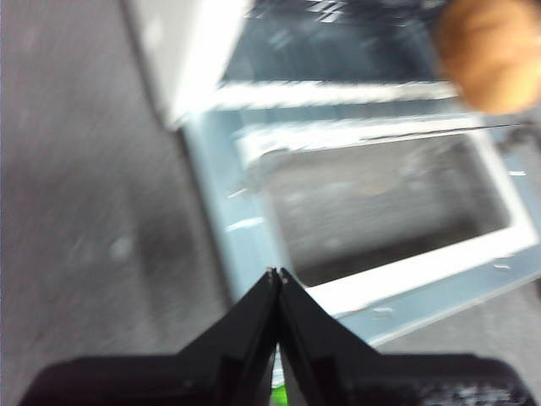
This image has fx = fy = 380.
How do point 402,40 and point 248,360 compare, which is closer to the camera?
Point 248,360.
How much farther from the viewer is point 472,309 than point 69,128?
Approximately 3 inches.
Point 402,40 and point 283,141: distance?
Approximately 8 inches.
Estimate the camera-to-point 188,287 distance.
Approximately 9 inches.
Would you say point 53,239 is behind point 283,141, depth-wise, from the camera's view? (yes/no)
No.
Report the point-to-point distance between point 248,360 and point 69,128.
Approximately 9 inches.
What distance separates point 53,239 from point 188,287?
Approximately 3 inches.
